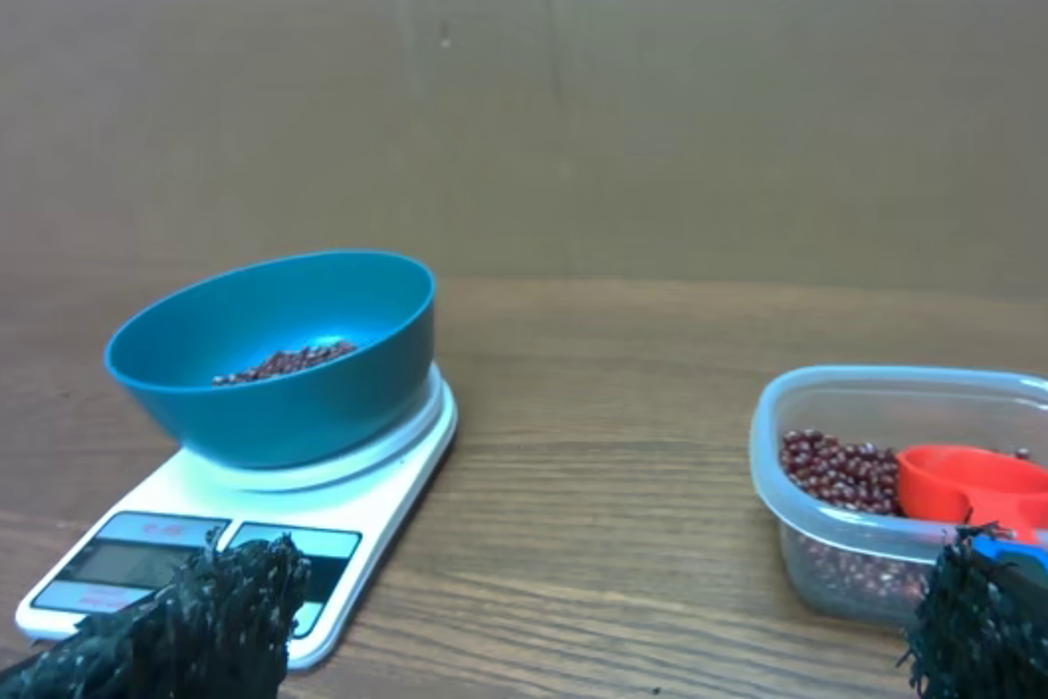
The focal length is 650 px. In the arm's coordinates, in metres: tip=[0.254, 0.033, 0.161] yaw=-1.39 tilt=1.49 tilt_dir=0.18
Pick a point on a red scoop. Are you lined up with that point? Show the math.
Red scoop: pixel (938, 498)
Spot straight below the gripper: below the picture
Error right in the picture ≈ 0.126 m
Error up in the picture ≈ 0.134 m
Picture right, in the arm's axes = (cos(yaw), sin(yaw)) = (cos(-1.39), sin(-1.39)) = (0.180, -0.984)
Picture up, in the arm's axes = (-sin(yaw), cos(yaw)) = (0.984, 0.180)
Move = error right × picture right + error up × picture up = 0.126 × (0.180, -0.984) + 0.134 × (0.984, 0.180) = (0.155, -0.100) m
New position = tip + move = (0.254, 0.033) + (0.155, -0.100) = (0.409, -0.067) m
Distance to move = √(0.155² + (-0.100)²) = 0.184 m
Lined up (within 0.02 m)? 0.184 ≥ 0.02, so no
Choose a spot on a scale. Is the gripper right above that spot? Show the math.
Scale: pixel (335, 501)
Spot straight below the gripper: below the picture
Error right in the picture ≈ -0.155 m
Error up in the picture ≈ 0.183 m
Picture right, in the arm's axes = (cos(yaw), sin(yaw)) = (cos(-1.39), sin(-1.39)) = (0.180, -0.984)
Picture up, in the arm's axes = (-sin(yaw), cos(yaw)) = (0.984, 0.180)
Move = error right × picture right + error up × picture up = -0.155 × (0.180, -0.984) + 0.183 × (0.984, 0.180) = (0.152, 0.185) m
New position = tip + move = (0.254, 0.033) + (0.152, 0.185) = (0.406, 0.218) m
Distance to move = √(0.152² + 0.185²) = 0.239 m
Lined up (within 0.02 m)? 0.239 ≥ 0.02, so no
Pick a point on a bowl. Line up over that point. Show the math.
Bowl: pixel (314, 299)
Spot straight below the gripper: below the picture
Error right in the picture ≈ -0.212 m
Error up in the picture ≈ 0.321 m
Picture right, in the arm's axes = (cos(yaw), sin(yaw)) = (cos(-1.39), sin(-1.39)) = (0.180, -0.984)
Picture up, in the arm's axes = (-sin(yaw), cos(yaw)) = (0.984, 0.180)
Move = error right × picture right + error up × picture up = -0.212 × (0.180, -0.984) + 0.321 × (0.984, 0.180) = (0.278, 0.266) m
New position = tip + move = (0.254, 0.033) + (0.278, 0.266) = (0.532, 0.299) m
Distance to move = √(0.278² + 0.266²) = 0.385 m
Lined up already (within 0.02 m)? 0.385 ≥ 0.02, so no
